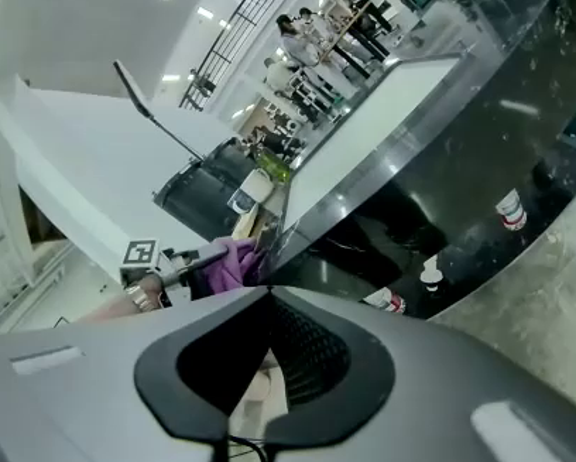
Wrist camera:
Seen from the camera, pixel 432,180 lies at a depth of 8in.
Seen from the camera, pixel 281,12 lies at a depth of 138in.
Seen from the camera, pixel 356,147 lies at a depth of 14in.
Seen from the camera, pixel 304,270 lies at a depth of 12in.
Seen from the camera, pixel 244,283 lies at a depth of 15in.
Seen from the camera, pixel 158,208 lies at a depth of 38in.
